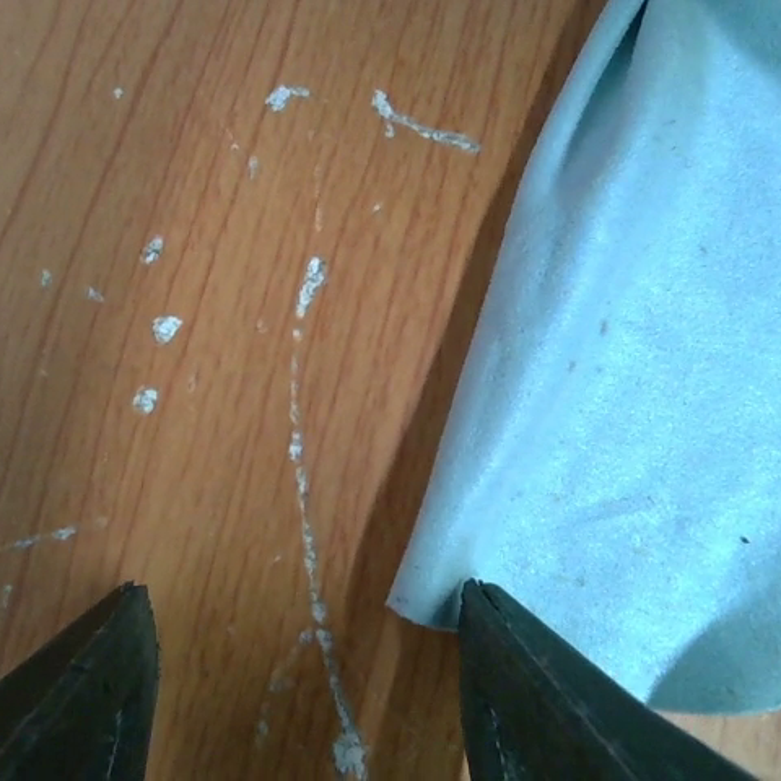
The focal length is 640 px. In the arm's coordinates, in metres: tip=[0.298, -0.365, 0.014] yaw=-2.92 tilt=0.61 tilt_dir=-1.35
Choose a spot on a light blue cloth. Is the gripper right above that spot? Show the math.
Light blue cloth: pixel (630, 479)
Spot straight below the gripper: (306, 621)
Gap right in the image ~ 0.052 m
Gap up in the image ~ 0.021 m
Image right, in the arm's axes = (cos(yaw), sin(yaw)) = (cos(-2.92), sin(-2.92)) = (-0.976, -0.220)
Image up, in the arm's axes = (-sin(yaw), cos(yaw)) = (0.220, -0.976)
Move = gap right * image right + gap up * image up = 0.052 * (-0.976, -0.220) + 0.021 * (0.220, -0.976) = (-0.046, -0.032) m
New position = tip + move = (0.298, -0.365) + (-0.046, -0.032) = (0.252, -0.397) m
Length of the move = sqrt((-0.046)**2 + (-0.032)**2) = 0.056 m
Lined up (within 0.02 m)? 0.056 >= 0.02, so no
